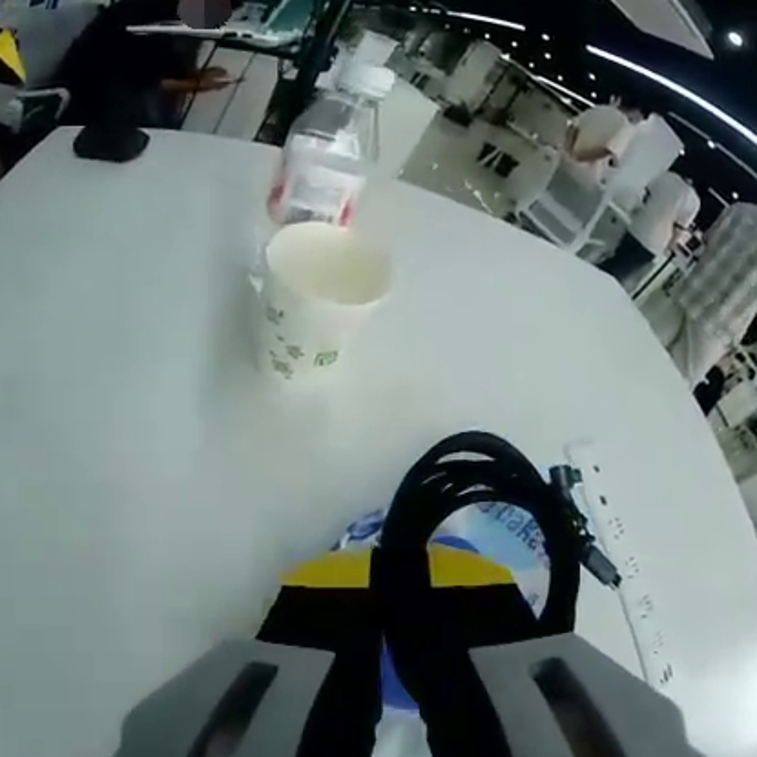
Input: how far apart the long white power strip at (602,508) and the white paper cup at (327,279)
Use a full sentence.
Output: The distance separating the long white power strip at (602,508) and the white paper cup at (327,279) is roughly 29.8 centimetres.
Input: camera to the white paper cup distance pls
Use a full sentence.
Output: From the viewpoint of this photo, the white paper cup is 18.4 centimetres away.
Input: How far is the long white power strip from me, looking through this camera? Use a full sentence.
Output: The distance from the camera to the long white power strip comes out to 30.1 centimetres.
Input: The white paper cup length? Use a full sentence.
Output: Physically, the white paper cup is about 8.4 centimetres in length.
